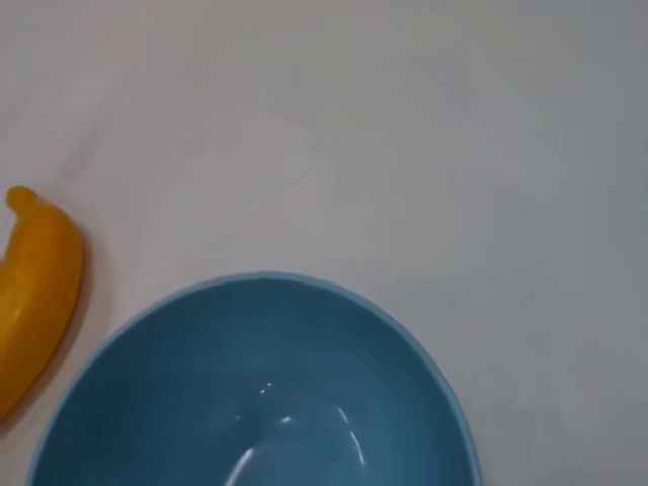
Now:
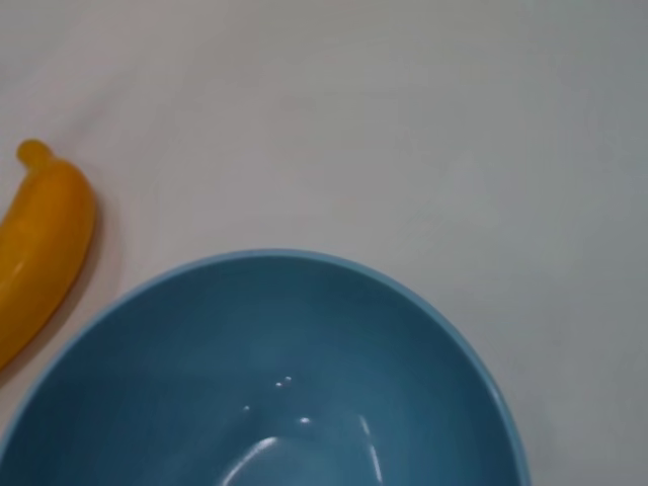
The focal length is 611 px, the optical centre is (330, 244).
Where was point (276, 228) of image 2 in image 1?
[249, 243]
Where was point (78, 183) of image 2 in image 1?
[62, 225]
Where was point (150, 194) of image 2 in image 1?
[131, 224]
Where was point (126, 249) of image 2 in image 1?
[115, 279]
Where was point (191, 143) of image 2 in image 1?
[164, 170]
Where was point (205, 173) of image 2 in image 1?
[179, 198]
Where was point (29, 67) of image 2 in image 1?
[8, 114]
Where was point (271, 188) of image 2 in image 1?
[241, 205]
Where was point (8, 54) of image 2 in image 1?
out of view
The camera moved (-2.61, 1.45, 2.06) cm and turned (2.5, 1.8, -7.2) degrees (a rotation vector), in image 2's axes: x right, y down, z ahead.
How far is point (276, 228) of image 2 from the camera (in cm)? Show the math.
In image 1: (249, 243)
Lens distortion: small
Corrected for the turn = (249, 243) rotated by (-2.5, -1.8, 7.2) degrees = (228, 258)
Disparity in x = 228 - 276 = -48 px
Pixels from centre = 228 - 330 = -102 px
Depth = (focal length * move right - pixels from centre * move ahead) / disparity = (611 * (-2.61) - (-102) * 2.06) / (-48) = (-1594.71 - (-210.12)) / (-48) = -1384.59 / (-48) = 28.8 cm
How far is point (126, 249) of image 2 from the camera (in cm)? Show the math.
In image 1: (115, 279)
Lens distortion: small
Corrected for the turn = (115, 279) rotated by (-2.5, -1.8, 7.2) degrees = (88, 277)
Disparity in x = 88 - 126 = -38 px
Pixels from centre = 88 - 330 = -242 px
Depth = (focal length * move right - pixels from centre * move ahead) / disparity = (611 * (-2.61) - (-242) * 2.06) / (-38) = (-1594.71 - (-498.52)) / (-38) = -1096.19 / (-38) = 28.8 cm
